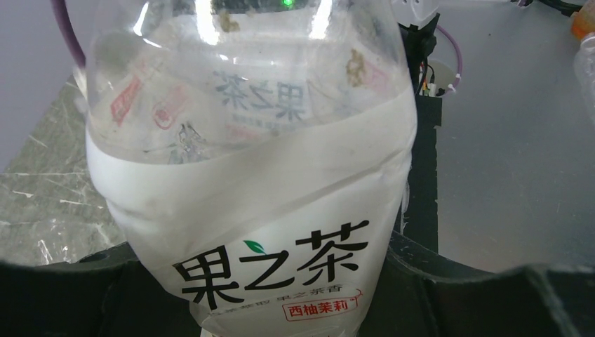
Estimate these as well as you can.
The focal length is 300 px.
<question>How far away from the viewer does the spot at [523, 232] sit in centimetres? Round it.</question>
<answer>45</answer>
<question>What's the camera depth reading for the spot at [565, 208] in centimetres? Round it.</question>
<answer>46</answer>
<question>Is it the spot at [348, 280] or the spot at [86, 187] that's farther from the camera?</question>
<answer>spot at [86, 187]</answer>
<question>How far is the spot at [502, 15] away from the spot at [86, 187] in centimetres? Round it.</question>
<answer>93</answer>
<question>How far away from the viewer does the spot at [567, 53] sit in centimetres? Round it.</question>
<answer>60</answer>
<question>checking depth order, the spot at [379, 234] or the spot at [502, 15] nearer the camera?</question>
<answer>spot at [379, 234]</answer>
